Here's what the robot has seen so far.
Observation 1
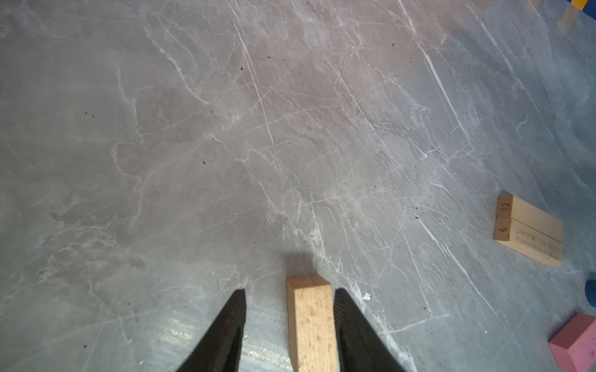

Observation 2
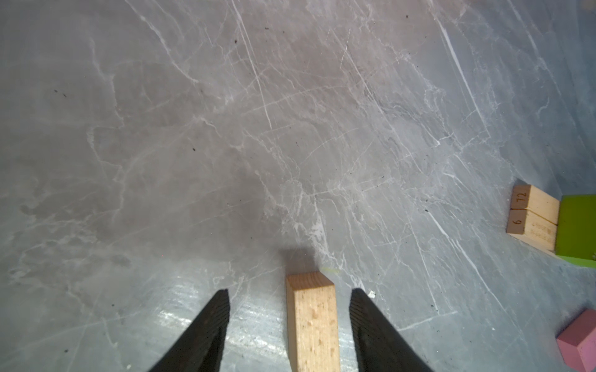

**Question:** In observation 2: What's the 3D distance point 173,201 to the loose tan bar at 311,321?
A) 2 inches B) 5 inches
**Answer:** B

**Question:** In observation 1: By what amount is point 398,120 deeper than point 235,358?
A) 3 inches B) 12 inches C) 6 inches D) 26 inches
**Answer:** C

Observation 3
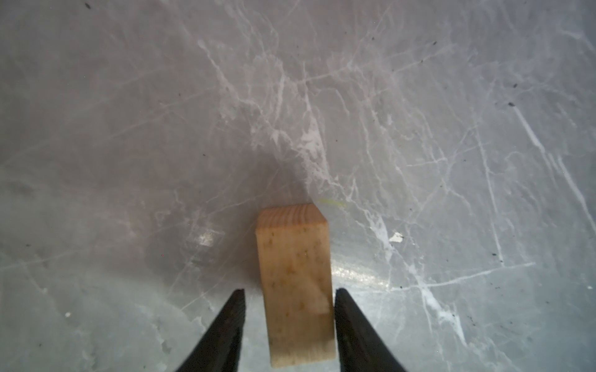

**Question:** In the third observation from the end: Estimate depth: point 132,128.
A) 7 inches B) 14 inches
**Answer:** A

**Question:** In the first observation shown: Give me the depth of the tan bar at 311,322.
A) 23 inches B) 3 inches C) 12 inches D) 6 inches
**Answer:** D

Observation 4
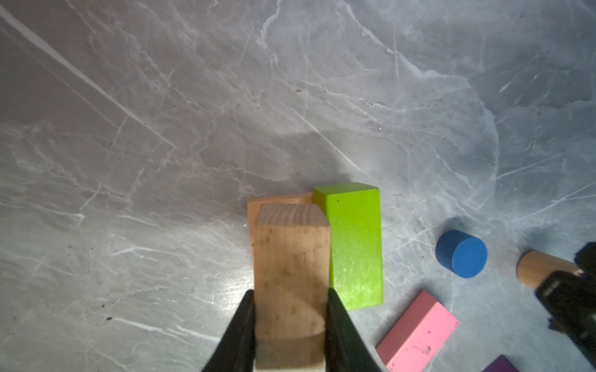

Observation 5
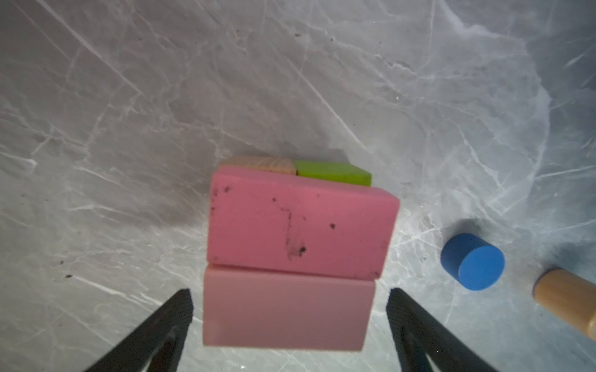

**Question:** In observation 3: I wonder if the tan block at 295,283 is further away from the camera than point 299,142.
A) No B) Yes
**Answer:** A

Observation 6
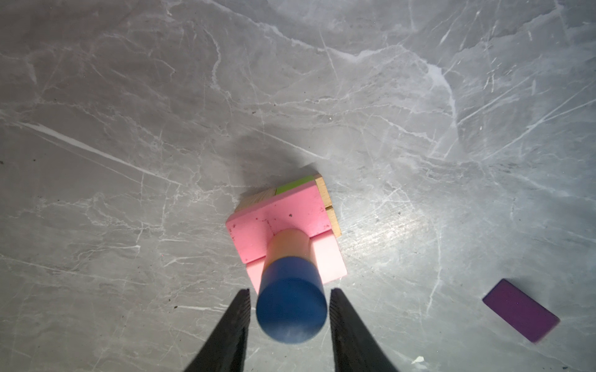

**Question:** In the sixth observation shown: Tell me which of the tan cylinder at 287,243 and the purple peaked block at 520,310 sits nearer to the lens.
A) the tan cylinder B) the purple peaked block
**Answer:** A

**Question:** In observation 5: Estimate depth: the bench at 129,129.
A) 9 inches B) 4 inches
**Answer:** B

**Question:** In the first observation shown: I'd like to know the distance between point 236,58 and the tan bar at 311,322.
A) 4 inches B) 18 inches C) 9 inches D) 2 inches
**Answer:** C

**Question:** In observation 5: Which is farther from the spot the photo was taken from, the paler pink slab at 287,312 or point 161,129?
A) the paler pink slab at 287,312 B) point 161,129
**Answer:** B

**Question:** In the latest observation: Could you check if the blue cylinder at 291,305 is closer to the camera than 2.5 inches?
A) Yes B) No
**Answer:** B

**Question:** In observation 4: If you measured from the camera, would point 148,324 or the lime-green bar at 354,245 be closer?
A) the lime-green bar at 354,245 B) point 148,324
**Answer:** A

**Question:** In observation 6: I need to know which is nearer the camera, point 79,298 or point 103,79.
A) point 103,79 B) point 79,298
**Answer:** A

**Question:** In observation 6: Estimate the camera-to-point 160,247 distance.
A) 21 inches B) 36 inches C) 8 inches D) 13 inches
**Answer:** C

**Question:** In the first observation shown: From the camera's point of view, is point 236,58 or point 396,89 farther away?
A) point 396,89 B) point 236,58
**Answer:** A

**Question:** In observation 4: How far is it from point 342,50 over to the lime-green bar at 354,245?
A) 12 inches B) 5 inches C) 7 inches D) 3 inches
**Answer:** B

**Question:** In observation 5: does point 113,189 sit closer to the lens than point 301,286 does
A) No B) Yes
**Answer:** A

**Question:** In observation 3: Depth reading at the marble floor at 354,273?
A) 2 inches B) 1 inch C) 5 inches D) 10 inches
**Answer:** C

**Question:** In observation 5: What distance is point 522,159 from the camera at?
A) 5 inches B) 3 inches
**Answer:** A

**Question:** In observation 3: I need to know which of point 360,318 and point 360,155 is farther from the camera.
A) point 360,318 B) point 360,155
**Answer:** B

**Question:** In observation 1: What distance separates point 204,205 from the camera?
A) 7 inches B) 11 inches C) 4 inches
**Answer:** A

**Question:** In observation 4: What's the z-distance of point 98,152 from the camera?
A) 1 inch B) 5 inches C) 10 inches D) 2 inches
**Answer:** B

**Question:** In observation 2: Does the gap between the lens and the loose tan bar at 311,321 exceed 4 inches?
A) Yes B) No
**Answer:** A

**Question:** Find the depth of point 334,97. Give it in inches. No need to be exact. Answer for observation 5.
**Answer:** 5 inches

